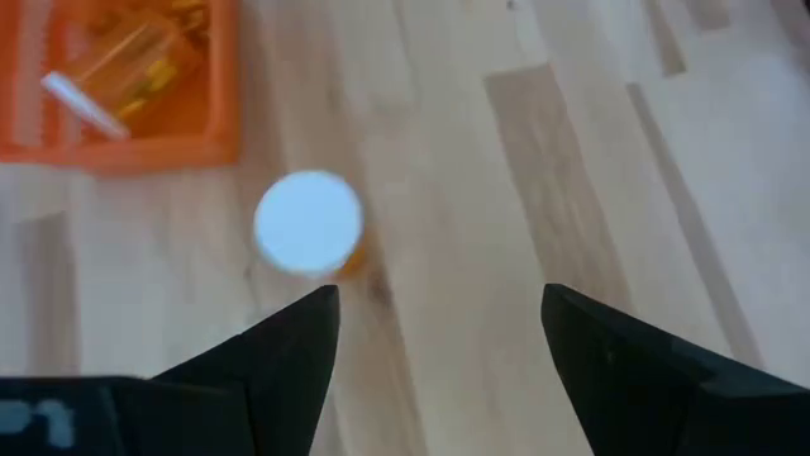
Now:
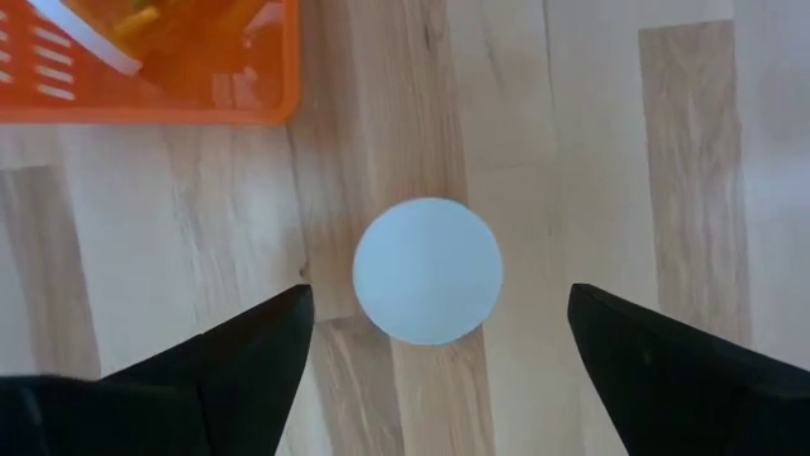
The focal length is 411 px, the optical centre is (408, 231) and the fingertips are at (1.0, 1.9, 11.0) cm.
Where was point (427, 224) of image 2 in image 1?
[308, 191]
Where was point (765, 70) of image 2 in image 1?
[582, 93]
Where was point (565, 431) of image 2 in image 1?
[483, 395]
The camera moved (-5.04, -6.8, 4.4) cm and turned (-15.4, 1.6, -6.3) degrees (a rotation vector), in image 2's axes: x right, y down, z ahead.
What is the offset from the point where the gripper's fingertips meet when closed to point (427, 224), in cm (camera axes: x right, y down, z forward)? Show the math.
In image 1: (308, 191)
Lens distortion: small
Corrected for the turn = (308, 191) rotated by (15.4, -1.6, 6.3) degrees = (300, 60)
Shift in y = 60 − 224 = -164 px
Pixels from centre = 60 − 231 = -171 px
Depth = (focal length × move down − pixels from centre × move ahead) ÷ shift = (411 × (-6.8) − (-171) × 4.4) ÷ (-164) = (-2794.8 − (-752.4)) ÷ (-164) = -2042.4 ÷ (-164) = 12.5 cm
Right of the camera = (x − centre x) × depth ÷ focal length = (427 − 408) × 12.5 ÷ 411 = 0.6 cm
Down from the camera = (y − centre y) × depth ÷ focal length = (224 − 231) × 12.5 ÷ 411 = -0.2 cm
Offset = (right, down, depth) − fingertips = (0.6, -0.2, 12.5) − (1.0, 1.9, 11.0) = (-0.4, -2.1, 1.5) cm
Between the fingers? no
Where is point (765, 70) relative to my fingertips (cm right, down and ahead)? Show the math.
In image 1: (582, 93)
Lens distortion: small
Corrected for the turn = (582, 93) rotated by (15.4, -1.6, 6.3) degrees = (613, -19)
Shift in x = 613 − 765 = -152 px
Pixels from centre = 613 − 408 = 205 px
Depth = (focal length × move right − pixels from centre × move ahead) ÷ shift = (411 × (-5.04) − 205 × 4.4) ÷ (-152) = (-2071.44 − 902) ÷ (-152) = -2973.44 ÷ (-152) = 19.6 cm
Right of the camera ≈ 17.3 cm
Down from the camera ≈ -7.8 cm
Offset = (right, down, depth) − fingertips = (17.3, -7.8, 19.6) − (1.0, 1.9, 11.0) = (16.3, -9.7, 8.6) cm
Between the fingers? no
